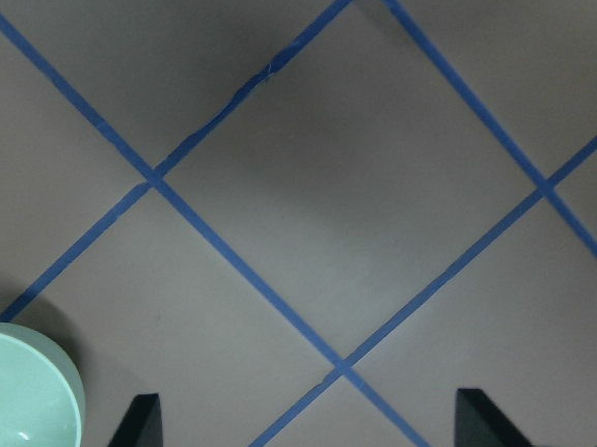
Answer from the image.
**Question:** How far are the fingers' ends from the green bowl @ (7, 388)? Answer in cm.
**Answer:** 34.5

